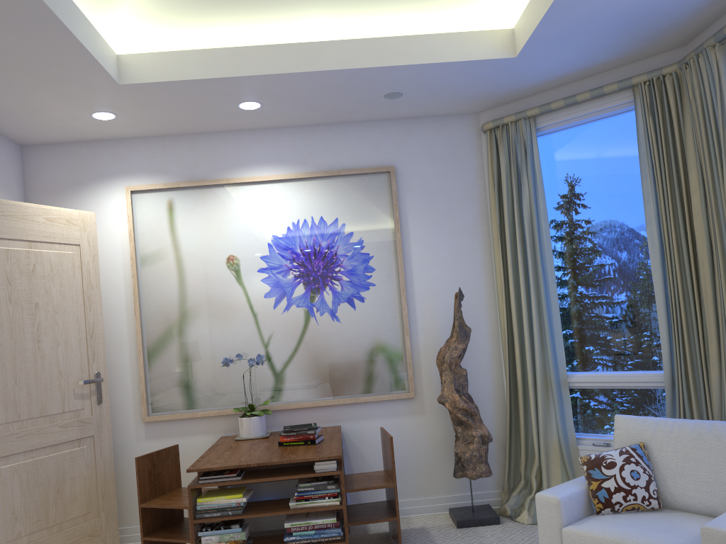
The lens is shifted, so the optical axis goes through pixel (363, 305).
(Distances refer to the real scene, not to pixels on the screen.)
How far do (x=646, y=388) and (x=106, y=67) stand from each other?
320cm

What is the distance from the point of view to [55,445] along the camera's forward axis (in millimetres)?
3395

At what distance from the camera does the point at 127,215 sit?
388 cm

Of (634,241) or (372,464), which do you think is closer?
(634,241)

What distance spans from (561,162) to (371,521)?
2.34 metres

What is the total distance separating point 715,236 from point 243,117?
263 cm

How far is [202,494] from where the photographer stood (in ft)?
10.1

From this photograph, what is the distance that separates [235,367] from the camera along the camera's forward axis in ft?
12.8

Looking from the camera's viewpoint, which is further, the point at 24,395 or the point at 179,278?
the point at 179,278

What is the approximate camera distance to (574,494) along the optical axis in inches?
102

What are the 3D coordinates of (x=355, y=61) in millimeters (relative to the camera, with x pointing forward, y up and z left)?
(3151, 1224, 37)

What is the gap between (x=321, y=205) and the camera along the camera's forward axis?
395cm

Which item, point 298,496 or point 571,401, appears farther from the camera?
point 571,401

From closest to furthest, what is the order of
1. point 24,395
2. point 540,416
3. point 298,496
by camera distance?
point 298,496 < point 24,395 < point 540,416

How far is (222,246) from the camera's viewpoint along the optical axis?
12.9 feet

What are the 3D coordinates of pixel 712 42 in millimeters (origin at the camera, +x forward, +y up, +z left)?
(2878, 1209, -1601)

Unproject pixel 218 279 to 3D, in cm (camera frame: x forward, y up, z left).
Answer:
(391, 16, 90)

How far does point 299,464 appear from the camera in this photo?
321cm

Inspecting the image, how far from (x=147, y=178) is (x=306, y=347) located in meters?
1.45

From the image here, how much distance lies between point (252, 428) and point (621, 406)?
211 cm

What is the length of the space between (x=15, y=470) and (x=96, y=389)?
620mm

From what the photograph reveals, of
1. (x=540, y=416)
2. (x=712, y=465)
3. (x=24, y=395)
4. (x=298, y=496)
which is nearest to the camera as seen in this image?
(x=712, y=465)

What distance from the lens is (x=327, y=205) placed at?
13.0 feet
